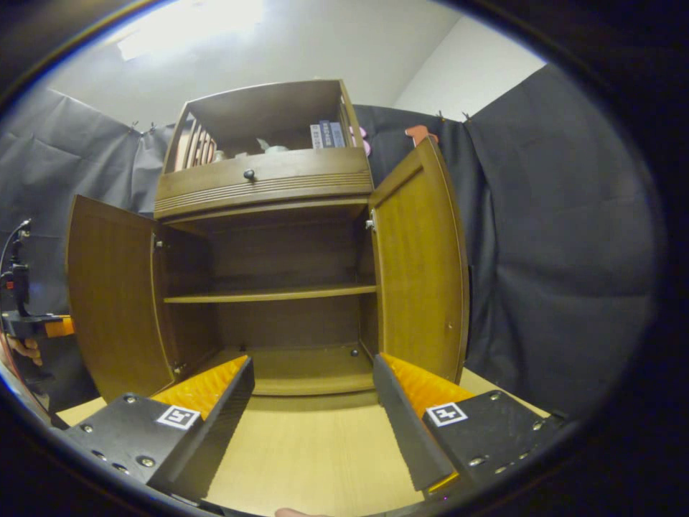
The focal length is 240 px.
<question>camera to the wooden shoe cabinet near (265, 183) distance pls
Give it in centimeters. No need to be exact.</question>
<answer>47 centimeters</answer>
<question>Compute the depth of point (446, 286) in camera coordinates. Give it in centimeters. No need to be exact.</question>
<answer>27 centimeters</answer>
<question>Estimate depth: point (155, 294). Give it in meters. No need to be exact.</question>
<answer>0.41 meters</answer>
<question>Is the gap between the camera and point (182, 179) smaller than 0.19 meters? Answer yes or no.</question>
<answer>No</answer>
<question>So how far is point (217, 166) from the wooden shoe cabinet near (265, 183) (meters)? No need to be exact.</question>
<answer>0.14 meters</answer>
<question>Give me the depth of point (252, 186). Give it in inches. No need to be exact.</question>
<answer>18 inches</answer>
